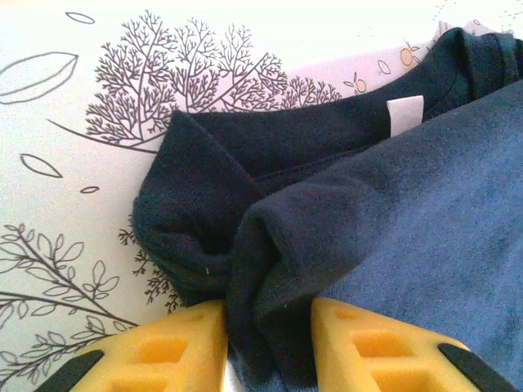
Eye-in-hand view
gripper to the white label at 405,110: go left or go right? With the gripper as reference, the white label at 405,110 sits to the right.
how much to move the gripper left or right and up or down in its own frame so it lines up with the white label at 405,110 To center the white label at 405,110 on the tool axis, the gripper moves 58 mm right and 46 mm up.
